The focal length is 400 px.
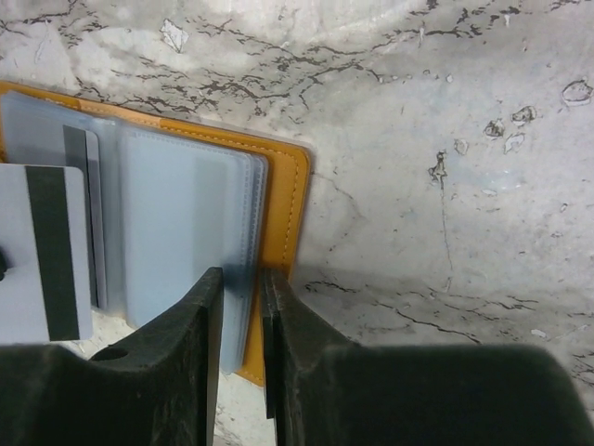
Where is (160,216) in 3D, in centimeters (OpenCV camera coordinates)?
(-5.3, -0.2, 15.3)

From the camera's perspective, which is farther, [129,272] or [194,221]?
[129,272]

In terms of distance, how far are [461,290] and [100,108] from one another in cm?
15.0

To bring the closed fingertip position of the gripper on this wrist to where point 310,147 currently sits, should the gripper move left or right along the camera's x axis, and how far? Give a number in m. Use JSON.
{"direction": "right", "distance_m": 0.024}

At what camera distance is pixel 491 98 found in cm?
11.1

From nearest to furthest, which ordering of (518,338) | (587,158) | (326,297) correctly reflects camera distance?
1. (587,158)
2. (518,338)
3. (326,297)

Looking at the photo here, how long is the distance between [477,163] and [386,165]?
25 mm

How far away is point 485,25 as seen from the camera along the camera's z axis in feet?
0.347

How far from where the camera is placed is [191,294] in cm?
11.0

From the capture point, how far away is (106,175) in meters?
0.156

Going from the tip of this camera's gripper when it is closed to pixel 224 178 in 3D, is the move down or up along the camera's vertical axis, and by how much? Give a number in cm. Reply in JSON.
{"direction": "up", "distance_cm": 3.5}

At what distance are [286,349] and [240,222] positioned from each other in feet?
0.230

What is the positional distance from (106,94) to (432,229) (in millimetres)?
133

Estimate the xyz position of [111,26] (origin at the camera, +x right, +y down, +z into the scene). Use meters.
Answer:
(-0.070, -0.074, 0.145)

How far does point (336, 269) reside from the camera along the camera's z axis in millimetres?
144

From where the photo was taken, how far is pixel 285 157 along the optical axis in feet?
0.438

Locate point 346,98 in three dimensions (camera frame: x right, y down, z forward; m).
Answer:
(0.015, -0.038, 0.124)

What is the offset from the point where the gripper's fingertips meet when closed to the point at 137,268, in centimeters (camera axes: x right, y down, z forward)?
(-4.8, 0.0, 1.8)

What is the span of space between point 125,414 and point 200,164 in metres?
0.106

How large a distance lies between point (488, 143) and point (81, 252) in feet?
0.495

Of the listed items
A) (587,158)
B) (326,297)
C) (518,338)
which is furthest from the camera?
(326,297)

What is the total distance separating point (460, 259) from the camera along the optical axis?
12.7 cm

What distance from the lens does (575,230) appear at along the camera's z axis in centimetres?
11.4

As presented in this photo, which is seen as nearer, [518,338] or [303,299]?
[518,338]

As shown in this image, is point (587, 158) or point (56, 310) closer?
point (587, 158)

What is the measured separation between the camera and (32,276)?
15.1 cm

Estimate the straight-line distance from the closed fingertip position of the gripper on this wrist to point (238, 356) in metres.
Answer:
0.039
